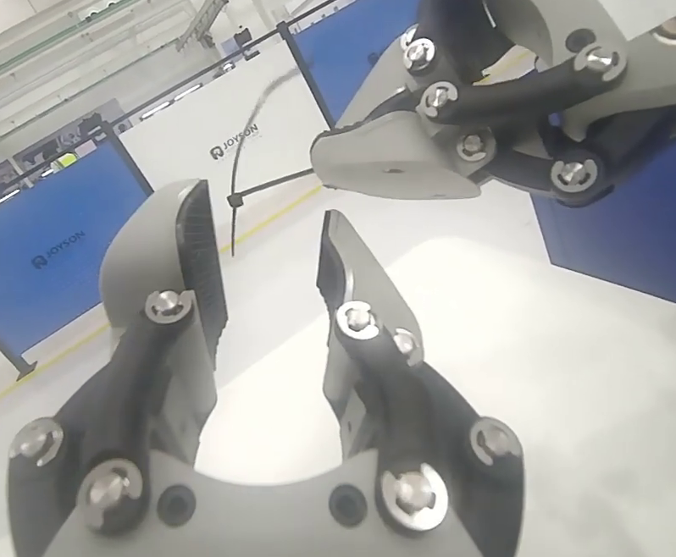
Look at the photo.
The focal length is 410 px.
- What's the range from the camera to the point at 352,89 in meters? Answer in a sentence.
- I'd say 3.11 meters.
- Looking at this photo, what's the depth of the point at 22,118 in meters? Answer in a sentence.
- The camera is 3.89 meters from the point at 22,118.
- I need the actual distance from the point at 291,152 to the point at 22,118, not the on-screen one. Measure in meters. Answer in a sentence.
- I get 3.42 meters.
